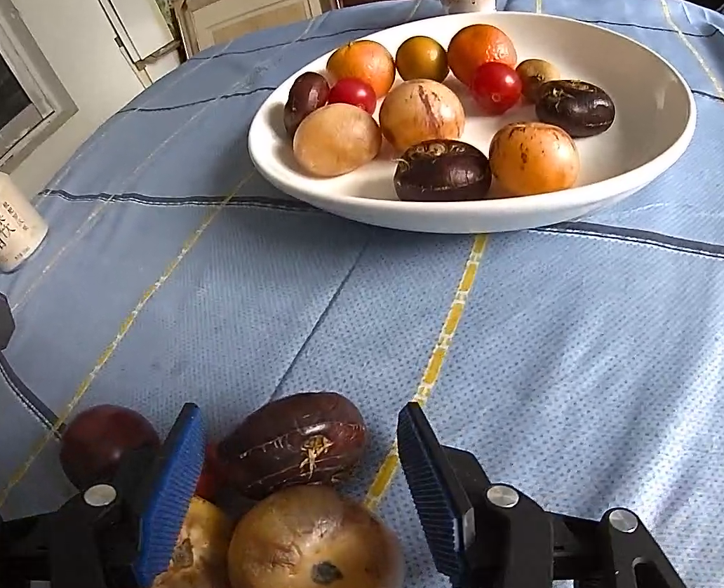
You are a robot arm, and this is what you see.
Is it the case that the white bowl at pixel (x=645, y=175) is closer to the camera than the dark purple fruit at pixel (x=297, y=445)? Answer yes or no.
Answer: No
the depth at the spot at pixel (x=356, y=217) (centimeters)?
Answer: 17.1 cm
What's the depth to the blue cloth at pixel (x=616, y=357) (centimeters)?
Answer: 13.0 cm
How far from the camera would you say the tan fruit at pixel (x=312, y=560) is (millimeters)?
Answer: 85 mm
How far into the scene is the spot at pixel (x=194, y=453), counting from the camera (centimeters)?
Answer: 10.2 cm
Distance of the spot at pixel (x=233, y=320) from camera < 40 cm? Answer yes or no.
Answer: Yes
